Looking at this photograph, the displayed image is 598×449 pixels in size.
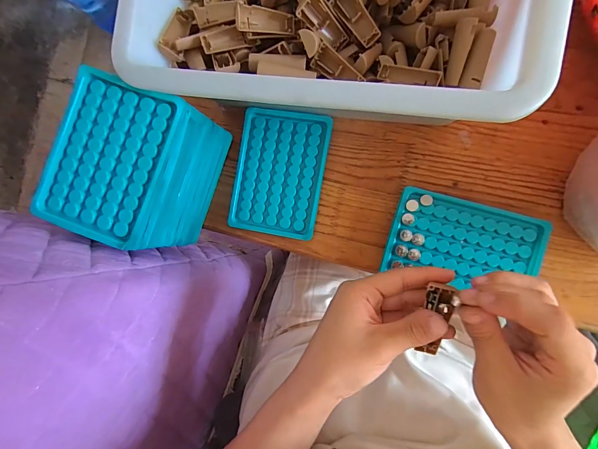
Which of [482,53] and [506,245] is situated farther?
[506,245]

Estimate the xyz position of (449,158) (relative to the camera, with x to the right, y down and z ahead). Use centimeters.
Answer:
(15.1, -6.6, 32.8)

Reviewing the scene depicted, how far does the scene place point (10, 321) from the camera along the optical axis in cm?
17.7

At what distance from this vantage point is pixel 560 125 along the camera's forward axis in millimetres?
309

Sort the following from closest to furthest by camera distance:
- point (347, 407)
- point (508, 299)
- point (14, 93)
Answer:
point (508, 299) → point (347, 407) → point (14, 93)

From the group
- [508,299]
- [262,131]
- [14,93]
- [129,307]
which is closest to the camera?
[508,299]

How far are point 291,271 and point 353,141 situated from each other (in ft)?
0.593

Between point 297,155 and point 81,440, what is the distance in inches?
11.92

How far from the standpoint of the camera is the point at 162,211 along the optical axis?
28.9cm

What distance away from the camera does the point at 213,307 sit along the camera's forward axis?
1.182 ft

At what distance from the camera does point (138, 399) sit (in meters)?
0.284

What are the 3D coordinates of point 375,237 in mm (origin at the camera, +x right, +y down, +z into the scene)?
(80, 14, 343)

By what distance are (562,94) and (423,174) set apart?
143 mm

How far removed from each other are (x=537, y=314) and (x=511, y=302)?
0.50 inches

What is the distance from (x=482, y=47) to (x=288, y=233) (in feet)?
0.785

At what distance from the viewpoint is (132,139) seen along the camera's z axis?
26.8 centimetres

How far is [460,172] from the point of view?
0.326 metres

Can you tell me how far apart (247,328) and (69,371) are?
0.909 feet

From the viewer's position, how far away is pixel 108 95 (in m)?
0.270

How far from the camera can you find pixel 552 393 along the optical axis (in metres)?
0.181

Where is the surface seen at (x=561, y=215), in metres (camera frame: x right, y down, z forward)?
(0.245, -0.009, 0.305)

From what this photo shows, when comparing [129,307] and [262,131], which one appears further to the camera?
[262,131]
